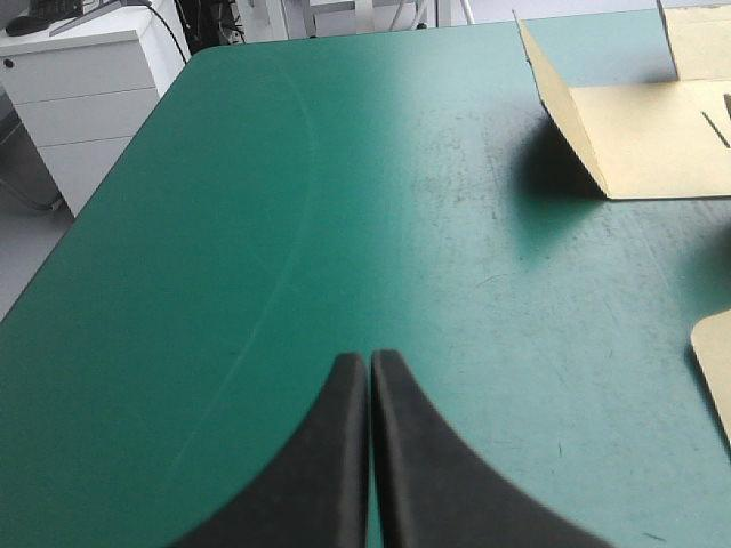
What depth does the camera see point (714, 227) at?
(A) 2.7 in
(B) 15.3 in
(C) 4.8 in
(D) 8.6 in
B
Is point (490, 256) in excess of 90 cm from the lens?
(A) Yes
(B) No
B
